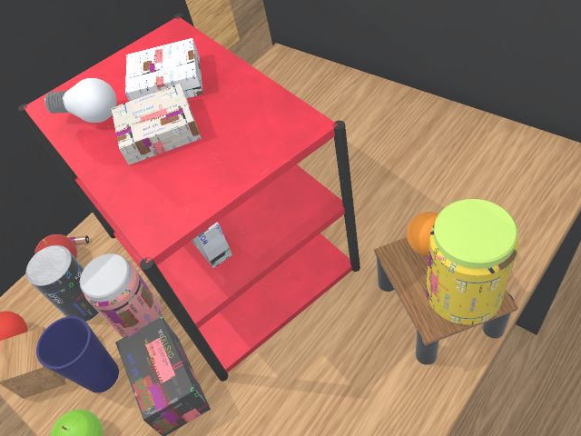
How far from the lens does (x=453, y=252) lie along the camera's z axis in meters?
0.552

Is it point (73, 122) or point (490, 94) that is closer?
point (73, 122)

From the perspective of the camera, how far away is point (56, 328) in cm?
70.0

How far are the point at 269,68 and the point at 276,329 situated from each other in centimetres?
59.4

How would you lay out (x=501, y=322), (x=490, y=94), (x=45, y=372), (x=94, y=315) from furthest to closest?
1. (x=490, y=94)
2. (x=94, y=315)
3. (x=45, y=372)
4. (x=501, y=322)

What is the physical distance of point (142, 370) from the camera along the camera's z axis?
0.682 m

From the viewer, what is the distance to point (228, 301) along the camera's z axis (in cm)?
63.9

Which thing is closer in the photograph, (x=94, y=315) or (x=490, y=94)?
(x=94, y=315)

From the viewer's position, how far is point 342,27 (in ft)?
3.358

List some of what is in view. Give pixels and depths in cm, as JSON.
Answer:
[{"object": "bulb", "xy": [83, 100], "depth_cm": 60.9}, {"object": "jar", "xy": [470, 260], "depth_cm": 54.4}, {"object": "box", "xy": [162, 377], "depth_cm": 67.2}, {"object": "cube", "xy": [25, 366], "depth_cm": 72.1}]

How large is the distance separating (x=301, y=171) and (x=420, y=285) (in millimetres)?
215

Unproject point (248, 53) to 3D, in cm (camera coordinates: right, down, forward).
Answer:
(-17.6, -68.6, 226.1)

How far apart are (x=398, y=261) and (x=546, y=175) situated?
0.316m

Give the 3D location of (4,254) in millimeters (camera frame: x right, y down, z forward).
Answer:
(-640, 82, 1196)

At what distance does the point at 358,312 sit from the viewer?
76.5 centimetres

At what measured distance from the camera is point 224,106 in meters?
0.629

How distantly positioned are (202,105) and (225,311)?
30.5 centimetres

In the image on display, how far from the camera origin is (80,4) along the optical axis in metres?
1.097
